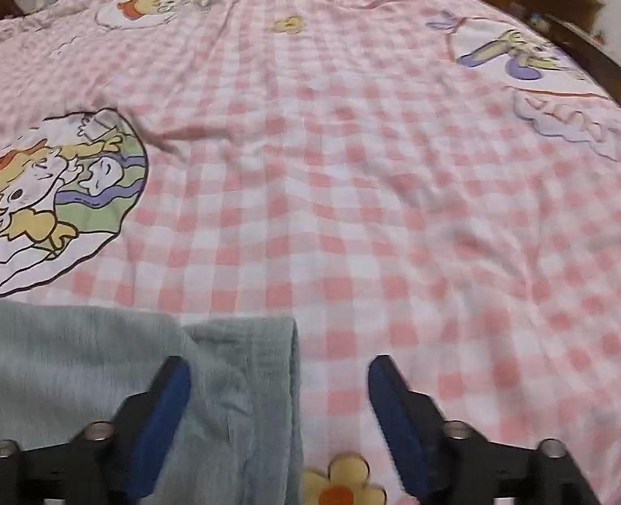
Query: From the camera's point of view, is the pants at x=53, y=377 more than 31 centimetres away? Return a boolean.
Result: False
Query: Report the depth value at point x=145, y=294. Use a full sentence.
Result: The range from the camera to point x=145, y=294 is 21.6 centimetres.
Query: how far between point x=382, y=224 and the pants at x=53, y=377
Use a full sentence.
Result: Measured in 3D, the distance from point x=382, y=224 to the pants at x=53, y=377 is 24.2 centimetres.
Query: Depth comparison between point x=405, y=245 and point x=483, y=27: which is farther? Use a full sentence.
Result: Of point x=405, y=245 and point x=483, y=27, the one farther from the camera is point x=483, y=27.
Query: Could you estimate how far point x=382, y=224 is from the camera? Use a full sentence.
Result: Along the camera's viewing axis, point x=382, y=224 is 25.8 centimetres out.
